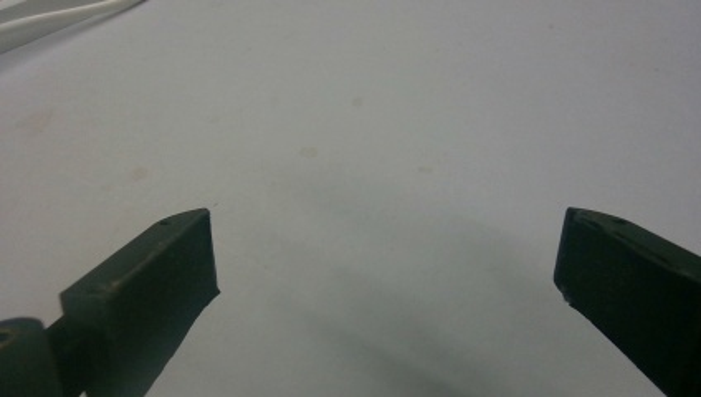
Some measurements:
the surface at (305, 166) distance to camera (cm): 18.2
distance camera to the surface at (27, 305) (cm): 15.0
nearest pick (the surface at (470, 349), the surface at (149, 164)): surface at (470, 349)
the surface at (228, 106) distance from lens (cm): 21.2
